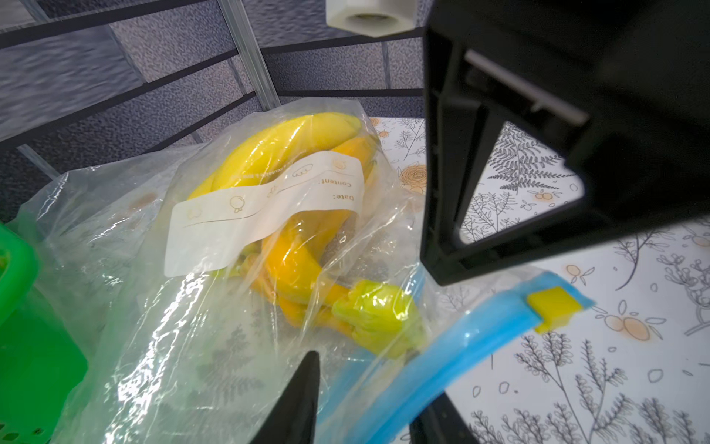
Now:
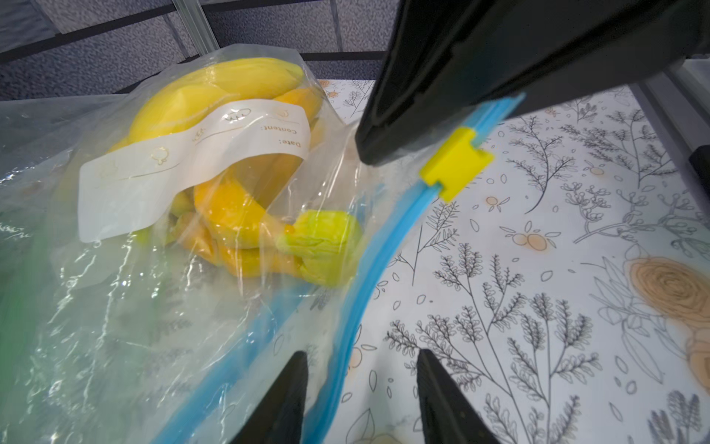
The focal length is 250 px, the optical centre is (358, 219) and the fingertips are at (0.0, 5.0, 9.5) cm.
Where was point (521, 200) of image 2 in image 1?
[609, 272]
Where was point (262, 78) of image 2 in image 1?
[325, 132]
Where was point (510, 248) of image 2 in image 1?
[604, 333]
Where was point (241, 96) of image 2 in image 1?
[306, 151]
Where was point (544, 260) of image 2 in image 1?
[650, 354]
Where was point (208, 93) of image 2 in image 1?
[280, 149]
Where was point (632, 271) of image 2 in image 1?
out of view
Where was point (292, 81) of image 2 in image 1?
[350, 132]
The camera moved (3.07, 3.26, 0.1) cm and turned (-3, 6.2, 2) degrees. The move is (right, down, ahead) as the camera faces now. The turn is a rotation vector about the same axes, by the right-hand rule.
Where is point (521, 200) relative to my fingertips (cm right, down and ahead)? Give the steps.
Same point in image 1: (609, 272)
Lens distortion: small, but non-square pixels can throw off triangulation
Depth by eye ≈ 19.1 cm
Right of the camera = (x − centre x) × depth ÷ focal length = (521 − 358) × 19.1 ÷ 250 = 12.5 cm
Down from the camera = (y − centre y) × depth ÷ focal length = (200 − 219) × 19.1 ÷ 250 = -1.5 cm
From the fingertips = (right, down, depth) − fingertips = (12.5, -1.5, 19.1) − (0.0, 5.0, 9.5) = (12.5, -6.5, 9.6) cm
Is that point where the fingertips would close? no
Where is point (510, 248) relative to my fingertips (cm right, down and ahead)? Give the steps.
Same point in image 1: (604, 333)
Lens distortion: small, but non-square pixels can throw off triangulation
Depth by eye ≈ 16.6 cm
Right of the camera = (x − centre x) × depth ÷ focal length = (510 − 358) × 16.6 ÷ 250 = 10.1 cm
Down from the camera = (y − centre y) × depth ÷ focal length = (248 − 219) × 16.6 ÷ 250 = 1.9 cm
From the fingertips = (right, down, depth) − fingertips = (10.1, 1.9, 16.6) − (0.0, 5.0, 9.5) = (10.1, -3.1, 7.1) cm
Is that point where the fingertips would close? no
